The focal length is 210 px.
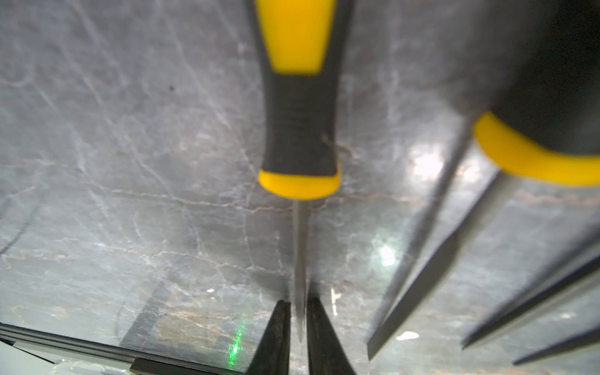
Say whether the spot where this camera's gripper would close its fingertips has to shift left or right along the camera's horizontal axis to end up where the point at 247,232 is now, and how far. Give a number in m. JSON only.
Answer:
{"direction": "left", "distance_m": 0.017}

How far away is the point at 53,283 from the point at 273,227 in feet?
0.521

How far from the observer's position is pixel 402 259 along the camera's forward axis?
6.9 centimetres

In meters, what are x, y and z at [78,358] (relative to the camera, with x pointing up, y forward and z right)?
(-0.193, 0.256, -0.269)

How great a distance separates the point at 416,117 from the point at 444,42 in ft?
0.039

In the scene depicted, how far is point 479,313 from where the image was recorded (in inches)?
3.20

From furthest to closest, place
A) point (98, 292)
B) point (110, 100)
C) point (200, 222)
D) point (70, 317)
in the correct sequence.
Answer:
1. point (70, 317)
2. point (98, 292)
3. point (200, 222)
4. point (110, 100)

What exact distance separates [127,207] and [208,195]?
34 mm

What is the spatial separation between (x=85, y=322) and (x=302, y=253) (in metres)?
0.217

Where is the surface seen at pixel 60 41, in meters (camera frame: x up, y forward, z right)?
(0.029, 0.043, -0.049)

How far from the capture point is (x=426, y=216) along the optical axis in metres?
0.057

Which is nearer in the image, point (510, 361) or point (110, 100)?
point (110, 100)

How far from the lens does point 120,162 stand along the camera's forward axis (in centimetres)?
6.1

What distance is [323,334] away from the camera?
0.228 feet

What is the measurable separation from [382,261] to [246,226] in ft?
0.154

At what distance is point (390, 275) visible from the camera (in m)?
0.074

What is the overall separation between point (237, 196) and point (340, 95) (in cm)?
3.9

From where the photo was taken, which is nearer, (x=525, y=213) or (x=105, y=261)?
(x=525, y=213)

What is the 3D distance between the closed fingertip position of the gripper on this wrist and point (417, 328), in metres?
0.055

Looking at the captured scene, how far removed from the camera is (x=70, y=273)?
11.5 centimetres

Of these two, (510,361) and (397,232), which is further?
(510,361)

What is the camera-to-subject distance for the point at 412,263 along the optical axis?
6.9cm

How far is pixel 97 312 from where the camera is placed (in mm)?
150

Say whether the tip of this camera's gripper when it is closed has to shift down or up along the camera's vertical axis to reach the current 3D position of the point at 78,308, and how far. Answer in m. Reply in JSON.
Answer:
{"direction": "down", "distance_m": 0.029}

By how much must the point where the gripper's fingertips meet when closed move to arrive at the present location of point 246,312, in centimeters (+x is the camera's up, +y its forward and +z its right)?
(-1.1, 1.7, -2.8)

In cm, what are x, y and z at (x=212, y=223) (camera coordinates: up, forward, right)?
(-1.1, 7.2, -2.9)

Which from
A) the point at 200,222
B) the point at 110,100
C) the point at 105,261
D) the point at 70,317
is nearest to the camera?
the point at 110,100
